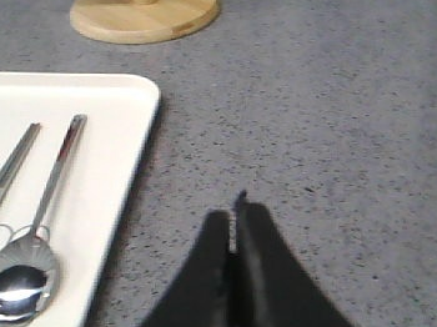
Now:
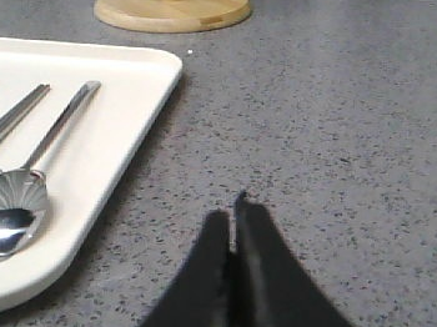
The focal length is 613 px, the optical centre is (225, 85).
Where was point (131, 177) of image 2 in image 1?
[124, 225]
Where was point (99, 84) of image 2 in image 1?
[85, 118]
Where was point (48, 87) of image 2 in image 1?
[39, 126]
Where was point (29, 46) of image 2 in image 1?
[15, 78]
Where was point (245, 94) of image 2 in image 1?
[219, 116]
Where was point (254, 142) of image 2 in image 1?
[229, 175]
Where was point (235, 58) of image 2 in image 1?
[207, 70]
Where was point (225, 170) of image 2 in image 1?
[205, 209]
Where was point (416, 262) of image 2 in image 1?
[367, 296]
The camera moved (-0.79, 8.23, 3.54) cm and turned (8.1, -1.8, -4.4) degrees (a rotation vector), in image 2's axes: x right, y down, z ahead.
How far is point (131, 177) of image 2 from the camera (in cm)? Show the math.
Same point in image 1: (124, 225)
Lens distortion: small
With the camera's turn undone = (124, 225) rotated by (-8.1, 1.8, 4.4) degrees = (126, 311)
Shift in y = 311 − 177 = 134 px
Pixels from centre = 311 − 85 = 226 px
Depth = (focal length × move down − pixels from centre × move ahead) / shift = (613 × 8.23 − 226 × 3.54) / 134 = (5044.99 − 800.04) / 134 = 4244.95 / 134 = 31.7 cm
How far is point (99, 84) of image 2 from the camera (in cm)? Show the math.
Same point in image 1: (85, 118)
Lens distortion: small
With the camera's turn undone = (85, 118) rotated by (-8.1, 1.8, 4.4) degrees = (98, 195)
Shift in y = 195 − 84 = 111 px
Pixels from centre = 195 − 85 = 110 px
Depth = (focal length × move down − pixels from centre × move ahead) / shift = (613 × 8.23 − 110 × 3.54) / 111 = (5044.99 − 389.4) / 111 = 4655.59 / 111 = 41.9 cm
